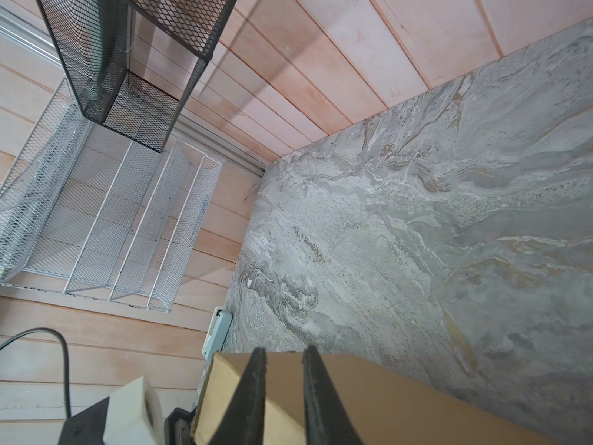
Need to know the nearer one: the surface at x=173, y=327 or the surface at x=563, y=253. the surface at x=563, y=253
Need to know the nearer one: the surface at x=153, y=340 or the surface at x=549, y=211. the surface at x=549, y=211
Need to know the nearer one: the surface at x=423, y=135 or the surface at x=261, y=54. the surface at x=423, y=135
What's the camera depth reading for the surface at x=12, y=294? about 451 millimetres
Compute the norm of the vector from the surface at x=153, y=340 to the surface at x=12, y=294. about 284 millimetres
